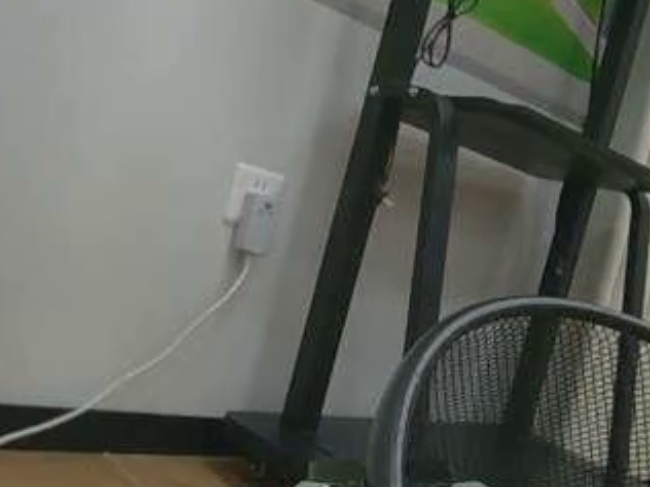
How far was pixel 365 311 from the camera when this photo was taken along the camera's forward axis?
4.432 feet

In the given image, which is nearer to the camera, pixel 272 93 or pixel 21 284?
pixel 21 284

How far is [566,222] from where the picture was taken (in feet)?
4.771

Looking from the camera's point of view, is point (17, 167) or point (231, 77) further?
point (231, 77)

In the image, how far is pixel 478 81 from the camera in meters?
1.407

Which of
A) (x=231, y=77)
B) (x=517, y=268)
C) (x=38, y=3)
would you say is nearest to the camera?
(x=38, y=3)

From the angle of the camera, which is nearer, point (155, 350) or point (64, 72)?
point (64, 72)

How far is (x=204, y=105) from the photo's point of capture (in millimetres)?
1108

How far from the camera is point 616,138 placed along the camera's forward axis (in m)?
1.550

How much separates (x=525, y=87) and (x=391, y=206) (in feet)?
1.211

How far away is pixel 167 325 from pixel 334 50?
1.551 ft

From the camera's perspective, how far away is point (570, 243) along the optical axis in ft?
4.763

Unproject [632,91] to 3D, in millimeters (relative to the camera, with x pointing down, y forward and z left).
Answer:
(-287, 1540, -583)

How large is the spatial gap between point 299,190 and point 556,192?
0.618 meters

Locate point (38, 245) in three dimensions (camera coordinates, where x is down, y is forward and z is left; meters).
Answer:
(0.003, 1.008, 0.355)

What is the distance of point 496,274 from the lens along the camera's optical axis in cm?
153.6

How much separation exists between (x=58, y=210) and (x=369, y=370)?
60.7 centimetres

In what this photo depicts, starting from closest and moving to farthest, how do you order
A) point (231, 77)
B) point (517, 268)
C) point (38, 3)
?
point (38, 3) < point (231, 77) < point (517, 268)

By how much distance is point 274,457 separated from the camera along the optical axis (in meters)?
1.045

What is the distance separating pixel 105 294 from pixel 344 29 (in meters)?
0.522

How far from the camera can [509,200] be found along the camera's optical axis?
151.5 cm

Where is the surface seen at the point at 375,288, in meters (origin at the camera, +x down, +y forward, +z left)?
(0.077, 1.355, -0.084)

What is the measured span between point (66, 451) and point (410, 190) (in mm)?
671
